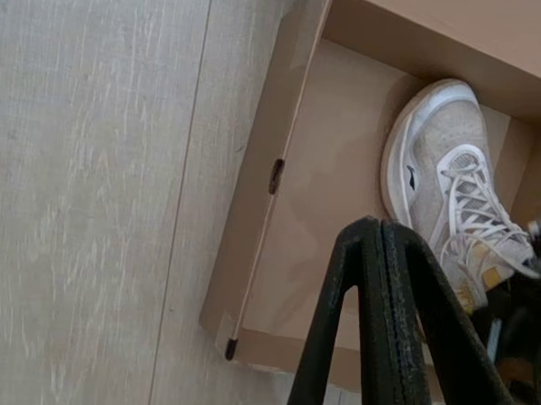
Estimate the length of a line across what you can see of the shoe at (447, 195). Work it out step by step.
Real size ≈ 20.9 cm
Edge pixels: (411, 100), (487, 300)
Apparent size = √((487 − 411)² + (300 − 100)²) = 214 px
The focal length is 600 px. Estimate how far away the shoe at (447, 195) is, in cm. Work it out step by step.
Distance = focal length × real size ÷ apparent size = 600 × 20.9 ÷ 214 = 58.6 cm
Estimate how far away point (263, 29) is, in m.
0.56
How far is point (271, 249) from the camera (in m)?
0.59
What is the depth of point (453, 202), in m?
0.58
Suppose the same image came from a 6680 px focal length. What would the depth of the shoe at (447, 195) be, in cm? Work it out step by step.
Distance = focal length × real size ÷ apparent size = 6680 × 20.9 ÷ 214 = 652.4 cm
